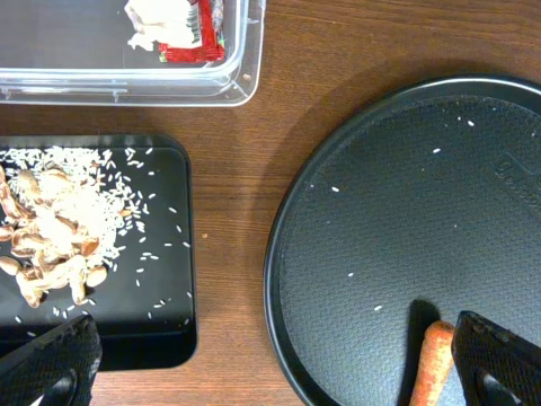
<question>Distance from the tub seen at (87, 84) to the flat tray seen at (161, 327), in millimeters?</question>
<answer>My estimate is 216 mm.</answer>
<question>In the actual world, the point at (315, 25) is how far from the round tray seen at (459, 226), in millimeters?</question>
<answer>Straight line: 223 mm.</answer>
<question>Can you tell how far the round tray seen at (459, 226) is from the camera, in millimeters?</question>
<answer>Depth: 337 mm.</answer>
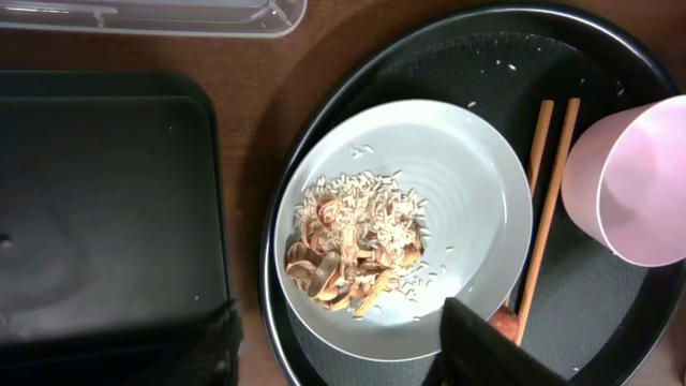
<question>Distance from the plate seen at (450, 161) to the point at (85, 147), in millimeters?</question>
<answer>My estimate is 235 mm.</answer>
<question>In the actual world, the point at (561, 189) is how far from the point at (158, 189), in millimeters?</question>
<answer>Straight line: 297 mm.</answer>
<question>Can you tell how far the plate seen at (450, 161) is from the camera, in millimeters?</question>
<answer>Depth: 250 mm.</answer>
